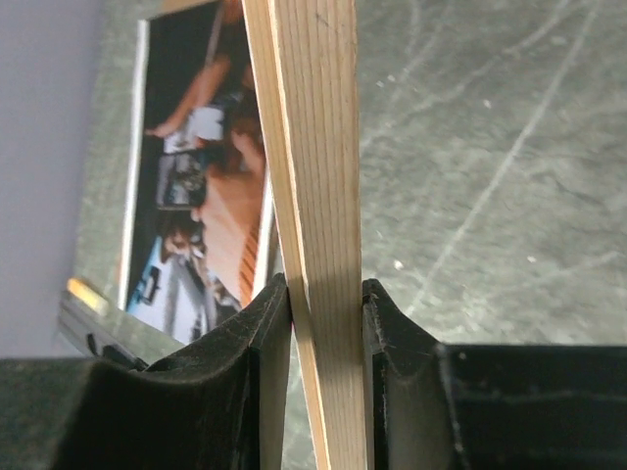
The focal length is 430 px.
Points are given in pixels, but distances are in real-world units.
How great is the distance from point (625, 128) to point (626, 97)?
18 millimetres

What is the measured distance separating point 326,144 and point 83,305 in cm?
72.7

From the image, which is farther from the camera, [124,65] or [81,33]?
[81,33]

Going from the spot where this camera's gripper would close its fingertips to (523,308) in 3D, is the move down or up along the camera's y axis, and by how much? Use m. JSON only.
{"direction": "down", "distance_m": 0.029}

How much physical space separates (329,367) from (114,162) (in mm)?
624

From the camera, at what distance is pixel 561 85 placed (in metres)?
0.25

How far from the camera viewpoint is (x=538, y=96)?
0.26 metres

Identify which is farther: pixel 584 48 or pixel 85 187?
pixel 85 187

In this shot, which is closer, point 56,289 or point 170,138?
point 170,138

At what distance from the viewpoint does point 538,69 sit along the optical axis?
257mm

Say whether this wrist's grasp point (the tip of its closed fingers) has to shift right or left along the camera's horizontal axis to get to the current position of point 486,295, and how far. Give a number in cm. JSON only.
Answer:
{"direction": "right", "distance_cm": 11.0}

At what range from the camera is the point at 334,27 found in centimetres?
9.0

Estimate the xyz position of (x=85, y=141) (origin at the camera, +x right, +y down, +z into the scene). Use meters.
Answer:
(-0.379, -0.157, 0.738)

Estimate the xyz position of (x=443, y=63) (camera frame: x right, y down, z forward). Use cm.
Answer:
(9.5, -12.5, 30.2)

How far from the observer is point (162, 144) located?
558 mm

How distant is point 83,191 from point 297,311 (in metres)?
0.72

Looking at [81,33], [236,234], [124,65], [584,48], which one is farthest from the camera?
[81,33]

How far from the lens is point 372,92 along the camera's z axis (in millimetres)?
343

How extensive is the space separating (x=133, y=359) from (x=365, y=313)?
0.57 metres

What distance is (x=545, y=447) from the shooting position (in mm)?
28

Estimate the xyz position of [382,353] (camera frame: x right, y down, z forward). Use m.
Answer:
(0.013, 0.023, 0.080)

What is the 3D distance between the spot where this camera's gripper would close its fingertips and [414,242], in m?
0.18

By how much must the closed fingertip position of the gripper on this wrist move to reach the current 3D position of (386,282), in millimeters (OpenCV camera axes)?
(51, 19, 181)

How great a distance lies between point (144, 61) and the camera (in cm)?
59.7

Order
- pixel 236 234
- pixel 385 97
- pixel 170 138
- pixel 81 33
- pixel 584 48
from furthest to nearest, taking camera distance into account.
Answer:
pixel 81 33 → pixel 170 138 → pixel 236 234 → pixel 385 97 → pixel 584 48

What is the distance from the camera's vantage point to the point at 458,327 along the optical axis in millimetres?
289

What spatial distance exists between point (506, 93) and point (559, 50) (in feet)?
0.13
